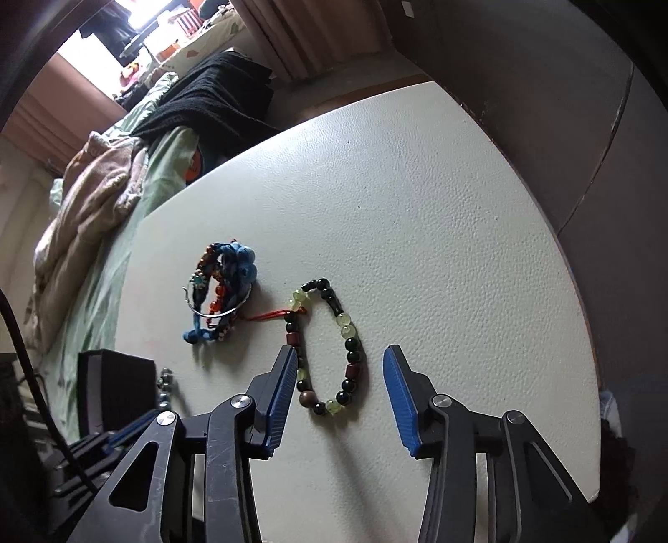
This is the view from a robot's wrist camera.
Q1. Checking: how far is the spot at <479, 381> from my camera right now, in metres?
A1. 0.105 m

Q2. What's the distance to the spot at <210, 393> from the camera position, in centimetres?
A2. 15.9 cm

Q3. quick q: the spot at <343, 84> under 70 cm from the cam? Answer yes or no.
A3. no

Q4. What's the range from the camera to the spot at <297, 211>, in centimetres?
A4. 18.3 cm

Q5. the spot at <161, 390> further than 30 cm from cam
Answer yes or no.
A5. no

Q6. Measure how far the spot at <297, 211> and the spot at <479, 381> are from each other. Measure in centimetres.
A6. 16.2 cm

